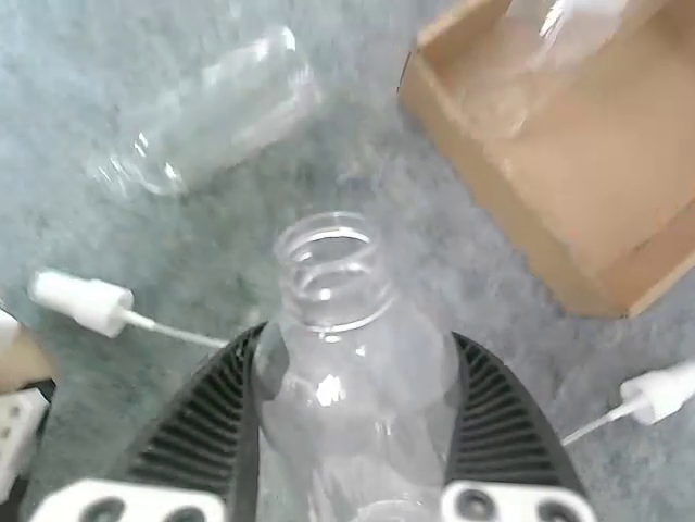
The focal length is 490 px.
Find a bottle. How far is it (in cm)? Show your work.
Position in the image: (247, 100)
Edge pixels: (104, 184), (308, 63)
Span in the image = √((308 - 104)² + (184 - 63)²) = 237 px
Physical span ≈ 13.2 cm
Distance from the camera = focal length × physical span / span in the image = 490 × 13.2 / 237 = 27.3 cm
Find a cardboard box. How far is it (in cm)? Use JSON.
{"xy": [590, 190], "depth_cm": 28.9}
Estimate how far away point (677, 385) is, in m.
0.272
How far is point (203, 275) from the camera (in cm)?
26.6
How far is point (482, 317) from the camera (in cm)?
27.6
